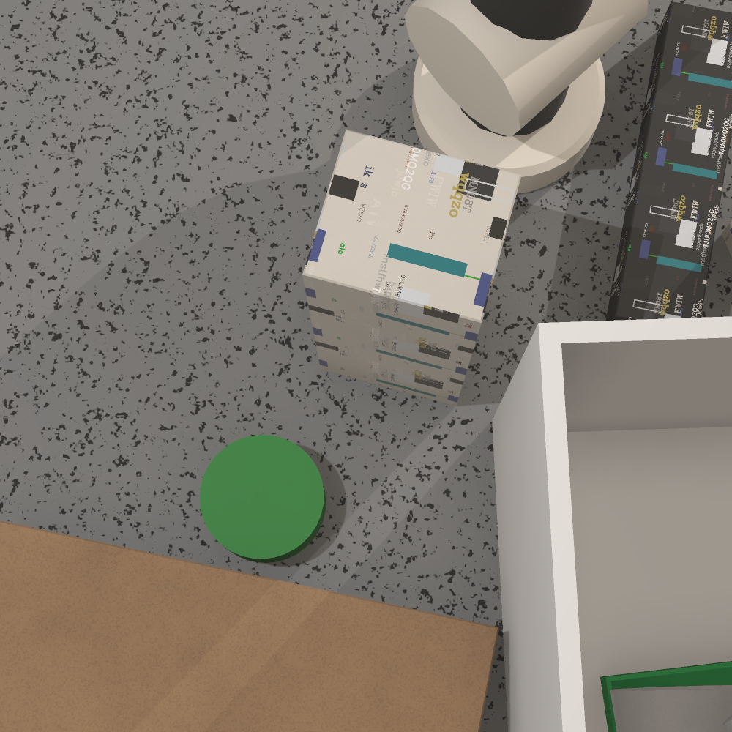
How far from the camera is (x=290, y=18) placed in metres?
0.797

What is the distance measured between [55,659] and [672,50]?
0.447 meters

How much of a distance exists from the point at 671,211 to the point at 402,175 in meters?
0.211

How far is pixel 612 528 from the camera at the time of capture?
73.3 cm

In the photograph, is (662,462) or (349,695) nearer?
(349,695)

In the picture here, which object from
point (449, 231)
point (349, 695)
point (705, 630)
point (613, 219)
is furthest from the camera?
point (613, 219)

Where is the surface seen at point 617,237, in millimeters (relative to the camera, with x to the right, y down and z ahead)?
(138, -70, 769)

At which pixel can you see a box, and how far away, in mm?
(405, 264), 570 mm

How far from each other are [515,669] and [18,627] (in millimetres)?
240

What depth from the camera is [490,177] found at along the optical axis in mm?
577

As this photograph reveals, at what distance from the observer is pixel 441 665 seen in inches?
26.59

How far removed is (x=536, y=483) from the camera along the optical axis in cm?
55.5

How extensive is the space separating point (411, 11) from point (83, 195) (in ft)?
0.738

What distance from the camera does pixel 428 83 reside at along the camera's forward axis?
751mm

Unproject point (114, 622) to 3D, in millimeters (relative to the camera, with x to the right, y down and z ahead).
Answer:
(-122, 124, 681)

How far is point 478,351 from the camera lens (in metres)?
0.757

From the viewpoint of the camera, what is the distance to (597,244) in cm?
76.8

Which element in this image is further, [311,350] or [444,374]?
[311,350]
